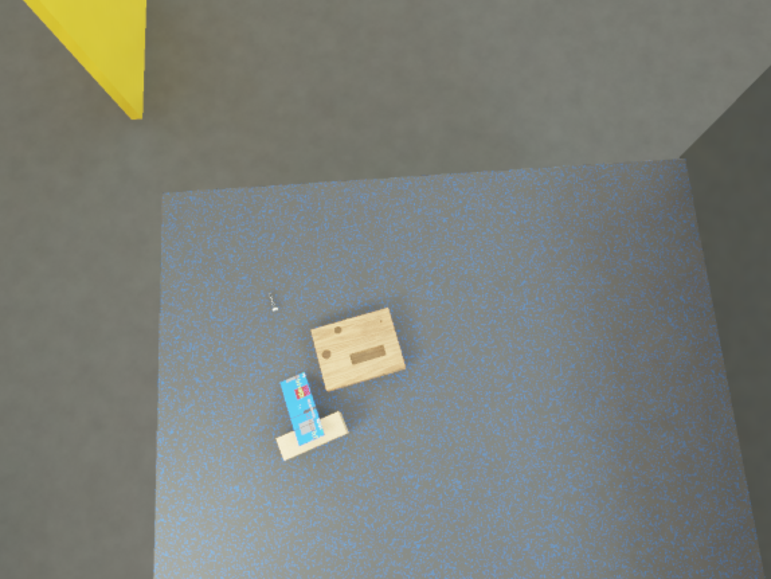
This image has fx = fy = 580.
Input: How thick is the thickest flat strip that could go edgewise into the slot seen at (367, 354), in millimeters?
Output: 19
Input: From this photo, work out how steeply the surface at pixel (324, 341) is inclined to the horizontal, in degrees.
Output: 0
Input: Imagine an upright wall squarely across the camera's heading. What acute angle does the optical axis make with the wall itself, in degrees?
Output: 14
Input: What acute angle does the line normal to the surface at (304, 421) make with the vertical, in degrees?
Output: 22
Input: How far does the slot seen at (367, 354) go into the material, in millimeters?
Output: 21
